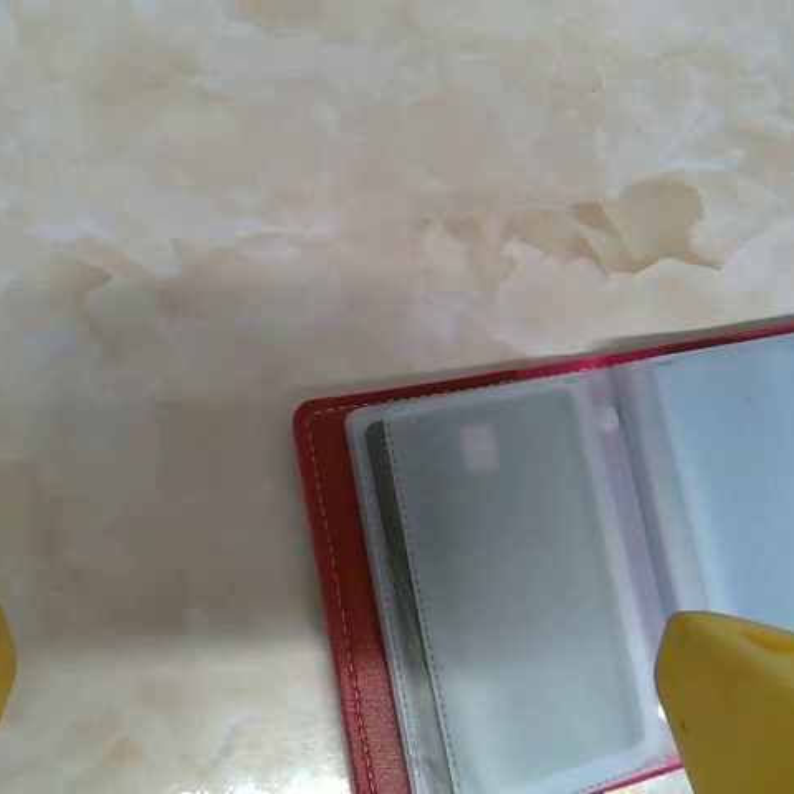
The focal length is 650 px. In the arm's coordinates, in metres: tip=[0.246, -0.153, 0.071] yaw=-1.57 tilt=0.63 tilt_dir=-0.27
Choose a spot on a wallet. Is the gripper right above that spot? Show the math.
Wallet: at (333, 546)
Going straight down, the gripper lands at: (286, 585)
Gap right in the image ≈ 0.010 m
Gap up in the image ≈ 0.009 m
Image right, in the arm's axes = (cos(yaw), sin(yaw)) = (cos(-1.57), sin(-1.57)) = (0.001, -1.000)
Image up, in the arm's axes = (-sin(yaw), cos(yaw)) = (1.000, 0.001)
Move = gap right × image right + gap up × image up = 0.010 × (0.001, -1.000) + 0.009 × (1.000, 0.001) = (0.009, -0.010) m
Target = tip + move = (0.246, -0.153) + (0.009, -0.010) = (0.255, -0.163) m
Length of the move = √(0.009² + (-0.010)²) = 0.013 m
Lined up (within 0.02 m)? 0.013 < 0.02, so yes
